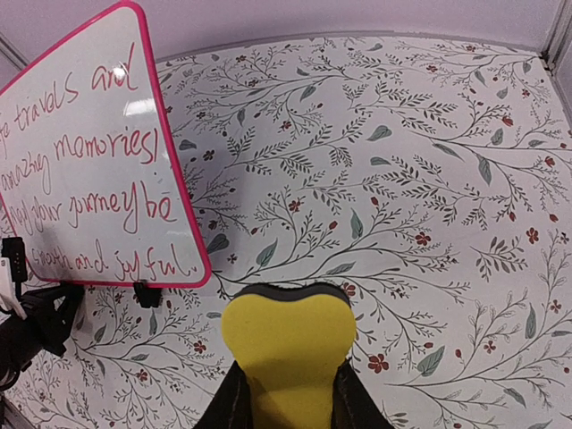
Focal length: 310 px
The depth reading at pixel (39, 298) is 269 mm.
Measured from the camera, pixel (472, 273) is 253 mm away.
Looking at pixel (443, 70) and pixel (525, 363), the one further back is pixel (443, 70).
